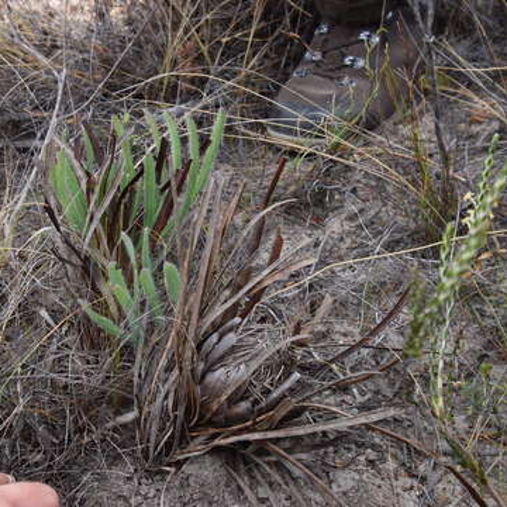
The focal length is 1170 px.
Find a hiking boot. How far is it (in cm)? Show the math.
Location: (348, 79)
Opposite edges: (271, 135), (416, 28)
Apparent size = √((416 - 271)² + (135 - 28)²) = 180 px
True size ≈ 20.0 cm
Distance = focal length × true size / apparent size = 1170 × 20.0 / 180 = 130.0 cm
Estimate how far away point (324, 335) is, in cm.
104.7
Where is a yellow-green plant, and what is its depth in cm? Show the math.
Location: (447, 299)
Opposite edges: (461, 462), (495, 138)
Apparent size = √((495 - 461)² + (462 - 138)²) = 326 px
True size ≈ 23.1 cm
Distance = focal length × true size / apparent size = 1170 × 23.1 / 326 = 82.9 cm
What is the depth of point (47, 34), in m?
1.469
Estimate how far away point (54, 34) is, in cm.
143.7
